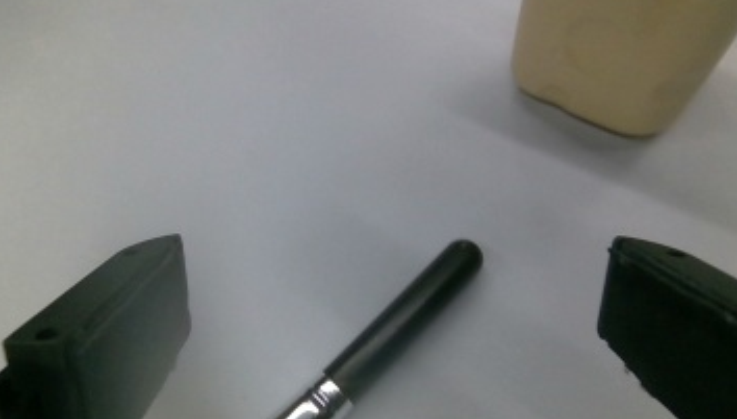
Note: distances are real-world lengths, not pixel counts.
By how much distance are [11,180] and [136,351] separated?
0.25m

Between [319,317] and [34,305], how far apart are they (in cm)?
13.7

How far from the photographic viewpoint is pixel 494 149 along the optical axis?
0.23m

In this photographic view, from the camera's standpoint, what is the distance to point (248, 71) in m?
0.28

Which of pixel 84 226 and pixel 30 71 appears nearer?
pixel 84 226

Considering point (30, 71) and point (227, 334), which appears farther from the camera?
point (30, 71)

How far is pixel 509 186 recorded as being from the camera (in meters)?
0.21

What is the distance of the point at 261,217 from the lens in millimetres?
218

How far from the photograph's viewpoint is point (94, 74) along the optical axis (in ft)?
0.96

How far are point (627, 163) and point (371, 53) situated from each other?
15.1cm

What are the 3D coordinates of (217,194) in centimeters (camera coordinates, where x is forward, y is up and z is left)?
(22.9, 0.7, 7.7)

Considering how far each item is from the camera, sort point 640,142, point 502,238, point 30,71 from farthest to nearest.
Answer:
point 30,71 > point 640,142 > point 502,238

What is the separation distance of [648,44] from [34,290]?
0.29 metres

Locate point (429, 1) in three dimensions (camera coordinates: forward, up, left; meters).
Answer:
(0.297, 0.134, -0.039)

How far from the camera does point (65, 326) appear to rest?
5.8cm

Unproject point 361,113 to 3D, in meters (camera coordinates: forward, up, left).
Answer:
(0.249, 0.052, 0.004)

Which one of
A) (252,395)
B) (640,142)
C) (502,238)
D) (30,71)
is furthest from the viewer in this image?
(30,71)

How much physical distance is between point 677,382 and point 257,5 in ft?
1.05

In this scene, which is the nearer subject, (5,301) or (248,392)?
(248,392)

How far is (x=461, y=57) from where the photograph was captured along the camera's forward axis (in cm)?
26.5

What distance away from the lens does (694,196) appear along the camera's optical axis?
202 mm

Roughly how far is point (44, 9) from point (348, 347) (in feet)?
1.18

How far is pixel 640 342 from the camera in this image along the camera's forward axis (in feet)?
0.27
